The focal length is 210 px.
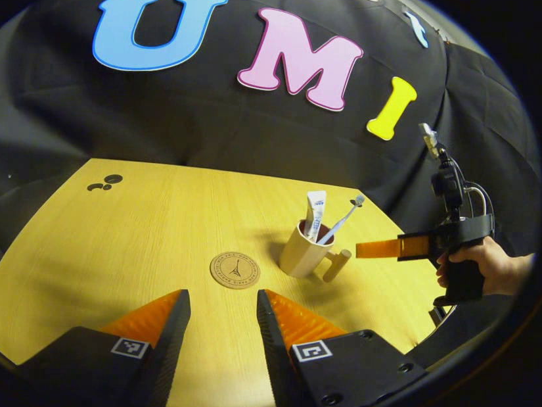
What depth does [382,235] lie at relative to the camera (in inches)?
24.91

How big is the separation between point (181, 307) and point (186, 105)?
0.566 meters

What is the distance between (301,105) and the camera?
572mm

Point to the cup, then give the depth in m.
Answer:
[302,252], 0.364 m

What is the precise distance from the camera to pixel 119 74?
342mm

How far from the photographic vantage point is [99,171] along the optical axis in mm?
474

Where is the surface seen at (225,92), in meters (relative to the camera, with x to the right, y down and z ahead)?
(-0.110, -0.345, 0.491)

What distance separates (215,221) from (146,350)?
418 mm

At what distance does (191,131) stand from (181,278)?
1.543 feet

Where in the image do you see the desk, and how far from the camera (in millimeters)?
(123, 241), 319 millimeters

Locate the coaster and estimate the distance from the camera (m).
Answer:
[235,269], 0.359 m

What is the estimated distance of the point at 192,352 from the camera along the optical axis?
201 mm

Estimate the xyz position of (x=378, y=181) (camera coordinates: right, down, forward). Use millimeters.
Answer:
(496, -111, 873)

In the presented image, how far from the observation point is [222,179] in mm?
645

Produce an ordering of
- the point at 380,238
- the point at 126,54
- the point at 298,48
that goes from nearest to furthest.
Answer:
the point at 126,54
the point at 298,48
the point at 380,238

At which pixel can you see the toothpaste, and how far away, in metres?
(315, 212), 0.361 metres

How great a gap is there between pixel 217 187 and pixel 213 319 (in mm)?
427

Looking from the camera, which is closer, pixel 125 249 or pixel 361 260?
pixel 125 249

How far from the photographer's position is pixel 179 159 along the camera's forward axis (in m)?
0.615

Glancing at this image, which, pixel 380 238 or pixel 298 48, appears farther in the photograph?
pixel 380 238

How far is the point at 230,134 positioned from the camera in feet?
1.963
